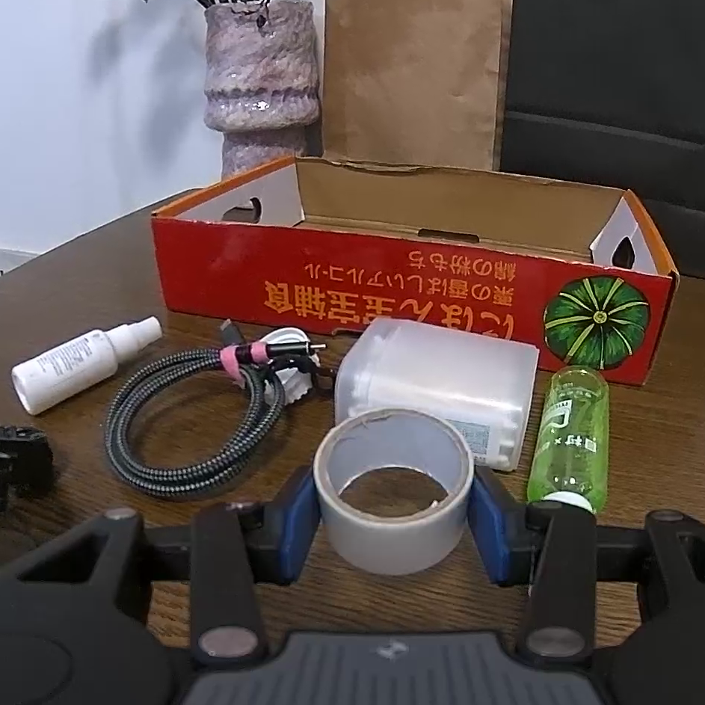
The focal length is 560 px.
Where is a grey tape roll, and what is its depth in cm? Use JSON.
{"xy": [383, 436], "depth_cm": 15.4}
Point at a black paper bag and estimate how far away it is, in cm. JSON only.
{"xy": [644, 42], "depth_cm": 40.6}
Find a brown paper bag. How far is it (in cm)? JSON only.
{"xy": [412, 52], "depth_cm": 52.3}
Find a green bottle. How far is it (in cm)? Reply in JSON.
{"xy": [570, 467], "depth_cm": 20.4}
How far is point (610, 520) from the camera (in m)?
0.216
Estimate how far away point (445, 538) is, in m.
0.130
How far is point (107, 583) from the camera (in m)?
0.065
